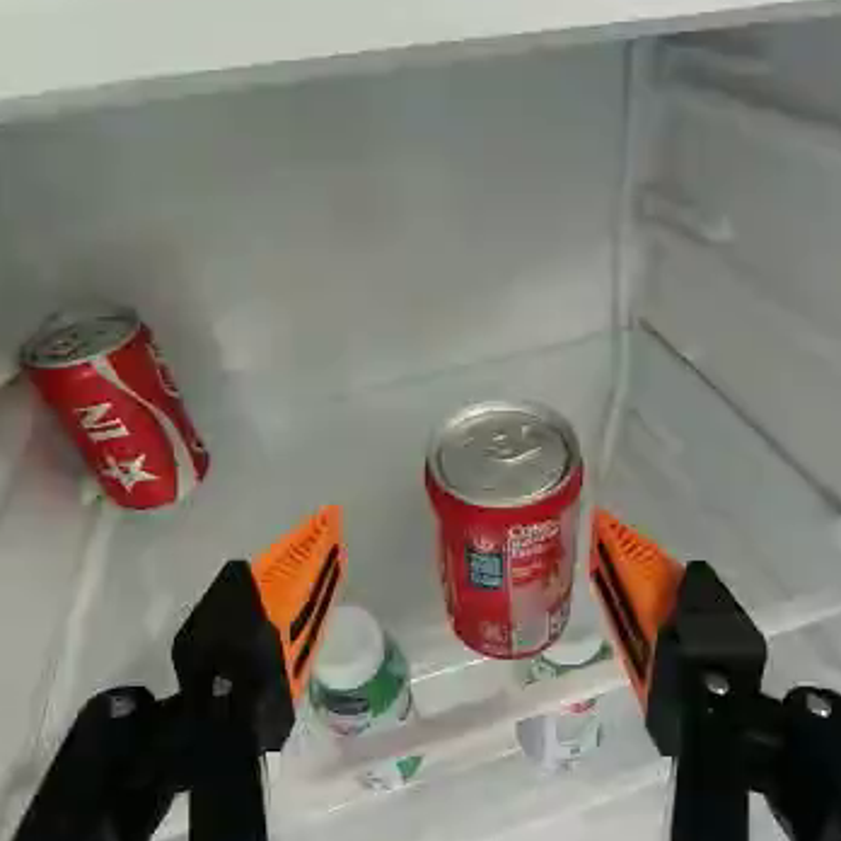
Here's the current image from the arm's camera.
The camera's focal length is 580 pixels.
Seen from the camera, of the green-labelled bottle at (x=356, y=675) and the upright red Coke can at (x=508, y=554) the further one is the green-labelled bottle.
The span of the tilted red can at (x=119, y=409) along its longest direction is 4.4 inches.
